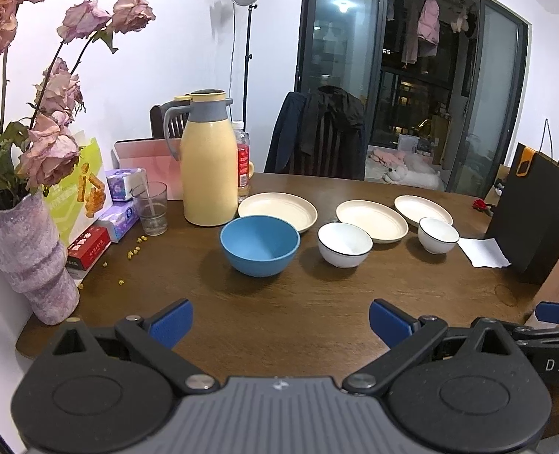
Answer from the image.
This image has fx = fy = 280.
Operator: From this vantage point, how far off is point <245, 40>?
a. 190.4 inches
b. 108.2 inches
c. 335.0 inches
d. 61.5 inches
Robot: d
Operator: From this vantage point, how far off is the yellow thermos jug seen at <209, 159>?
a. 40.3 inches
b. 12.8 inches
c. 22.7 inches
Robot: c
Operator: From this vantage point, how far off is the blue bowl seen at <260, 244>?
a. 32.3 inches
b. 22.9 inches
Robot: b
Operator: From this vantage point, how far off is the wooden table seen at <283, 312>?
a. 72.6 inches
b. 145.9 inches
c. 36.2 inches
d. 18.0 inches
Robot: d
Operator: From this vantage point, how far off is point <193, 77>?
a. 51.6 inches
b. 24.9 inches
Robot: a
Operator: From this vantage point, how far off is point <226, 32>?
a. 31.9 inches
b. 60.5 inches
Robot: b
